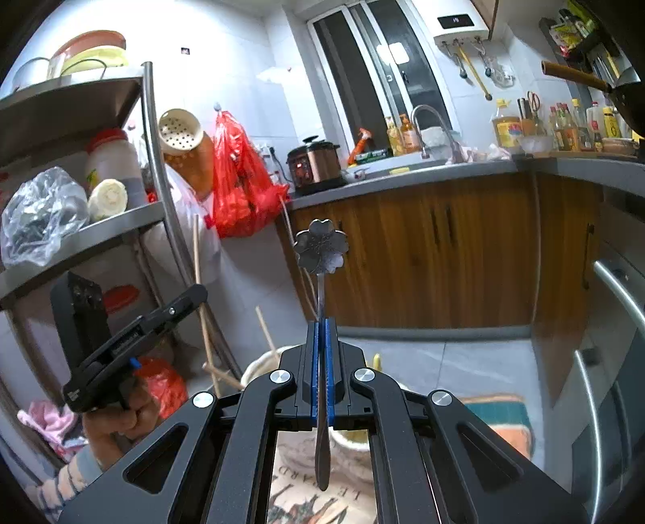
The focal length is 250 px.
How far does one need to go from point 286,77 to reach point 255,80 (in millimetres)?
268

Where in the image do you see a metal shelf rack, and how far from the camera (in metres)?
(120,222), 0.350 metres

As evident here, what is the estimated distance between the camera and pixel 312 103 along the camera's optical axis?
1.308m

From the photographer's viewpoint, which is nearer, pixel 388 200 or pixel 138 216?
pixel 138 216

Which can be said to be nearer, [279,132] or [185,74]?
[185,74]

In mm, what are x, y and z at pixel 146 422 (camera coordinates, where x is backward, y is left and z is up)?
(-150, 162, -143)

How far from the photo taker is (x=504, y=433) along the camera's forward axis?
7.16 inches

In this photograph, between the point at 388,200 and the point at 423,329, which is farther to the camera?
the point at 423,329

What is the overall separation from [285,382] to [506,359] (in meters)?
1.146

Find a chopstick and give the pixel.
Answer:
[265,332]

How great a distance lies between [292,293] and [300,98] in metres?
1.220

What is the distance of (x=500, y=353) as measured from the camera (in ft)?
2.795

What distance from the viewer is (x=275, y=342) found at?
1.214 meters

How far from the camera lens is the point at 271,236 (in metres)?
1.238

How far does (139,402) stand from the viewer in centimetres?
15.3

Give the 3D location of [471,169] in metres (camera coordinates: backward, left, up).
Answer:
(-0.710, -0.518, 0.340)

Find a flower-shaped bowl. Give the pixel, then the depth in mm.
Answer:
(321, 246), 113 mm

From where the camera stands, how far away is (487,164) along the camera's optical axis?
0.670m

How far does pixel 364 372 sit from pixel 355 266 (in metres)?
1.054

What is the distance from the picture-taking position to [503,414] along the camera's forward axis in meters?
0.212
